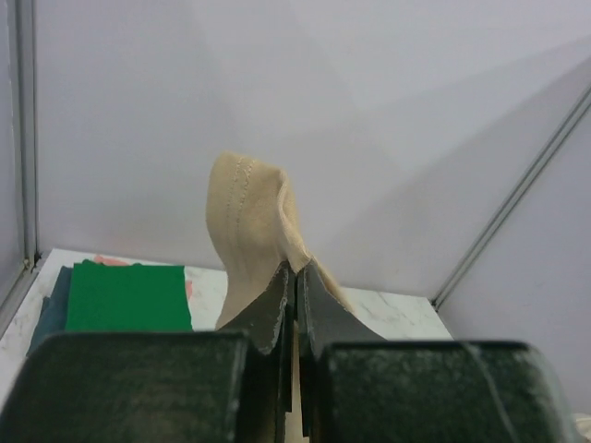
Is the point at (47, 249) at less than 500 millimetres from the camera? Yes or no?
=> no
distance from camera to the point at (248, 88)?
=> about 741 millimetres
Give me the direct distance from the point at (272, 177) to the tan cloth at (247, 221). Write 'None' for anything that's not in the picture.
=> about 22 millimetres
